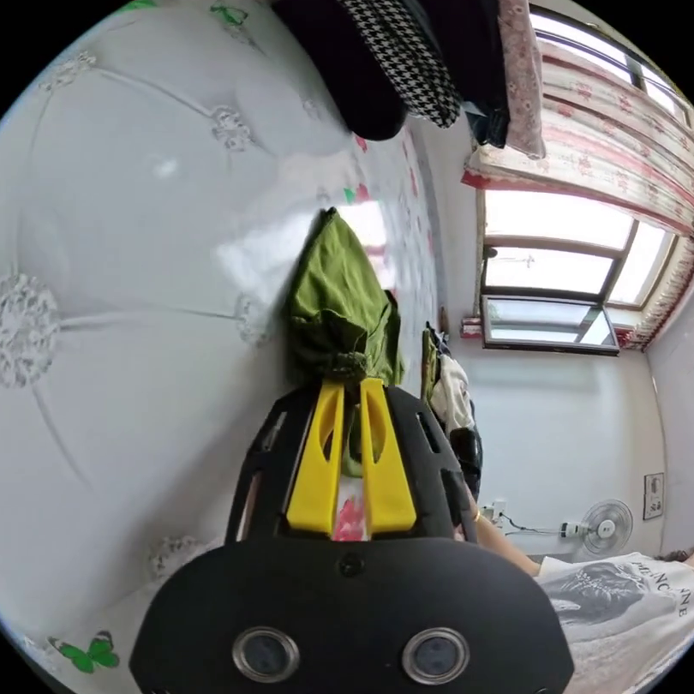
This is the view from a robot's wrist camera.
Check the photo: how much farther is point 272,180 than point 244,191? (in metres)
approximately 0.024 meters
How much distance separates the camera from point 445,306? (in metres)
approximately 2.471 meters
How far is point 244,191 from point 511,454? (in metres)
approximately 2.641 meters
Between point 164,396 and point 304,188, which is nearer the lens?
point 164,396
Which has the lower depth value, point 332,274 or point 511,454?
point 332,274
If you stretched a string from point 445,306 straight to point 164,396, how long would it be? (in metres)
approximately 2.678 meters
